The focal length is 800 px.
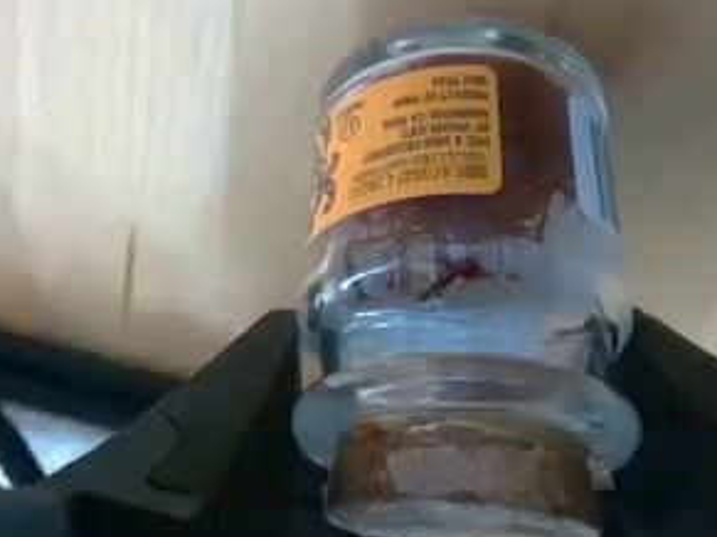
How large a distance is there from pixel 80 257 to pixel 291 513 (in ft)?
0.350

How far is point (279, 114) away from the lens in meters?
0.132

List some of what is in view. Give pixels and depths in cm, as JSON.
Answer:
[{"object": "cork stopper", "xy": [464, 471], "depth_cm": 7.7}]

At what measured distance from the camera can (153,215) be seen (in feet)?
0.527

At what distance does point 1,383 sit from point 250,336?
0.441ft

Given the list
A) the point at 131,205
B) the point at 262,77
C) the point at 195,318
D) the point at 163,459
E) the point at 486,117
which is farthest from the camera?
the point at 195,318

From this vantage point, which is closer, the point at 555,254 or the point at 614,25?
the point at 555,254

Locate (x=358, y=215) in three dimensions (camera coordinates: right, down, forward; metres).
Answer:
(0.000, -0.006, 0.089)

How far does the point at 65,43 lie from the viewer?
129 mm

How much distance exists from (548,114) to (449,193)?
1.7 centimetres

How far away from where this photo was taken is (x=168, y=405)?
0.077 m

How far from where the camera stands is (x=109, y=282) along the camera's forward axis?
0.183 m

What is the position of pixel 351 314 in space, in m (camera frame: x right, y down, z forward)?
(-0.001, 0.005, 0.085)

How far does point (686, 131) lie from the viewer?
118mm

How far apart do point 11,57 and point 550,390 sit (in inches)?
4.23

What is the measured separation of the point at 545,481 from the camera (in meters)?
0.077

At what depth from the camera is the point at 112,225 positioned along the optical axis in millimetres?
166

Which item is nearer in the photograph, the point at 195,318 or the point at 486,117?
the point at 486,117
